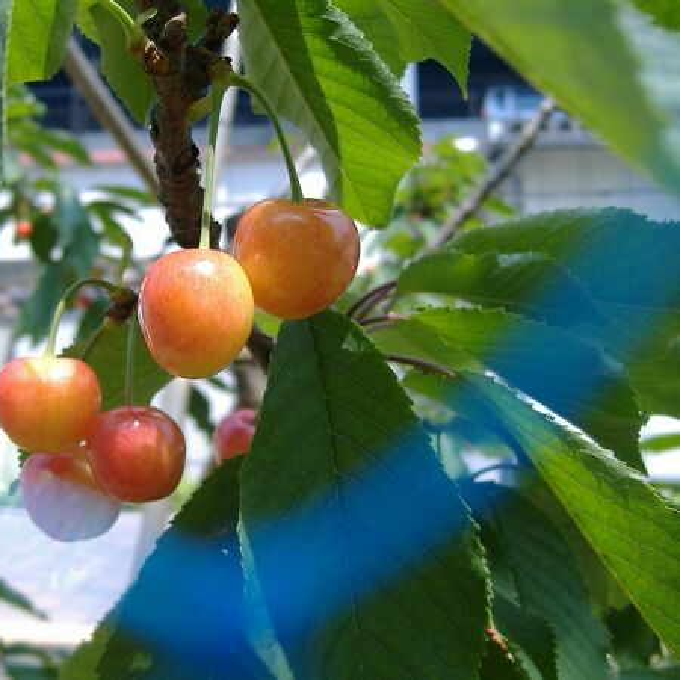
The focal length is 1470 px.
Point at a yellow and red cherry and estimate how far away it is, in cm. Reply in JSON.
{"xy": [195, 312], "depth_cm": 25.7}
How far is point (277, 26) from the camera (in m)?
0.29
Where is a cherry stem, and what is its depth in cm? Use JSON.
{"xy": [210, 162], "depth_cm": 27.8}
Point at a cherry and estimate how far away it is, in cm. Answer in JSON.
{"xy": [296, 254], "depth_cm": 26.3}
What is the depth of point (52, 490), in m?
0.30
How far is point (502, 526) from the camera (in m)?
0.34
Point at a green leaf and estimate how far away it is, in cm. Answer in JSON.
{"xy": [547, 372], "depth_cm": 31.0}
